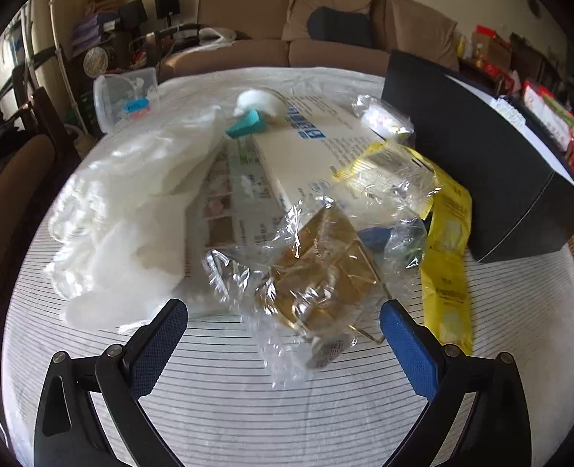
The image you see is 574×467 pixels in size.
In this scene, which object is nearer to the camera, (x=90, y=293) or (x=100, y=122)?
(x=90, y=293)

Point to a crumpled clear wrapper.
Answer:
[307, 278]

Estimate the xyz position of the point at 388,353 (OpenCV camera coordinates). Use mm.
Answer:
(64, 75, 123)

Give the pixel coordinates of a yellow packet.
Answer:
(447, 263)

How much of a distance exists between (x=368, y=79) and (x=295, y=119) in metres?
0.33

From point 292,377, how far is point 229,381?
37 millimetres

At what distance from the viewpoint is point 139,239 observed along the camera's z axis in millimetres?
115

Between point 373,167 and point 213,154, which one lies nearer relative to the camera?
point 373,167

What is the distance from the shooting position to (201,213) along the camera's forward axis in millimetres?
169

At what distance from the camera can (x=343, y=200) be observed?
14.8cm

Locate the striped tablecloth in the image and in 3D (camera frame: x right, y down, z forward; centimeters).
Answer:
[247,412], at (-2.2, 10.1, 10.1)

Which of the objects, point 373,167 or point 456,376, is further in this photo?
point 373,167

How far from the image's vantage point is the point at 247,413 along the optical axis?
101 mm

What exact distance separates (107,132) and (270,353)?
42.9 centimetres

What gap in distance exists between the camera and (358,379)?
114mm

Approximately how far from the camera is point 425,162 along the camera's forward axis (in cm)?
16.8

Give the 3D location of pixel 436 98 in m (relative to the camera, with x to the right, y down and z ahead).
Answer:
(0.174, -0.155, 0.194)

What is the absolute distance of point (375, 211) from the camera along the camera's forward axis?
0.14m

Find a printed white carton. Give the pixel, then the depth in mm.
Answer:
(307, 150), 188 mm

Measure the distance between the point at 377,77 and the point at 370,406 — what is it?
1.837ft

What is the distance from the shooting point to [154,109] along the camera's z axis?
1.109 ft
